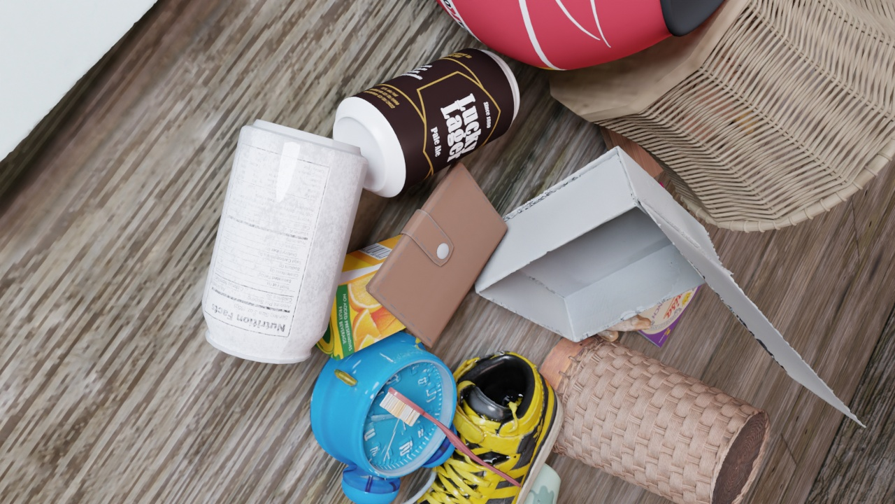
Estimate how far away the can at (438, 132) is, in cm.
45.8
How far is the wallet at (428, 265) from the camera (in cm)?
48.8
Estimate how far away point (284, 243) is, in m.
0.360
